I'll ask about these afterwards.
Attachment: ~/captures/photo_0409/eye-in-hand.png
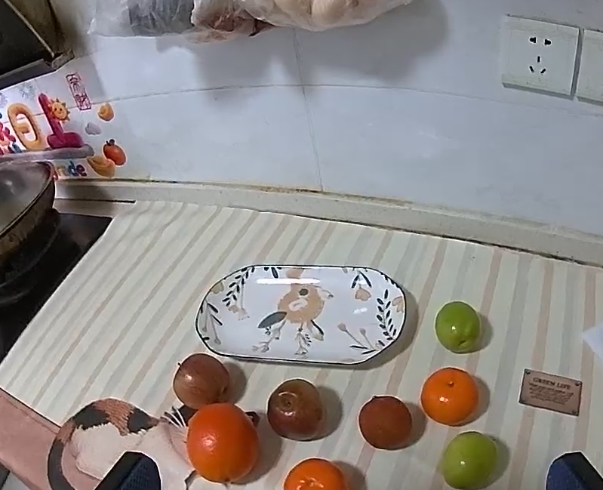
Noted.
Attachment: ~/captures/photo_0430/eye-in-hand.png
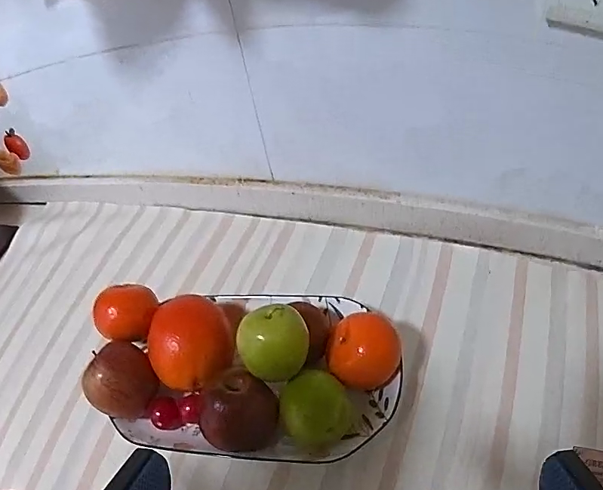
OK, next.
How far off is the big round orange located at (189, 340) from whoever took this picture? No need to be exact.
14 inches.
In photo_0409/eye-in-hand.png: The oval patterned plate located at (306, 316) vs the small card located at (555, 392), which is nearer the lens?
The small card.
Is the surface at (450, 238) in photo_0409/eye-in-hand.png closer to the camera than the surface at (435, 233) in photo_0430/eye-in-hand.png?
No.
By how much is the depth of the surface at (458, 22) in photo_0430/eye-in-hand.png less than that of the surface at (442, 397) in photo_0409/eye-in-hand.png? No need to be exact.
5 inches.
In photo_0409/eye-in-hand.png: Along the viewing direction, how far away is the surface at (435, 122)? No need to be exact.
23 inches.
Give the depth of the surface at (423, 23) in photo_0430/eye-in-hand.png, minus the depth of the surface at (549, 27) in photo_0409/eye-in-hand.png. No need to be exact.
-3 inches.
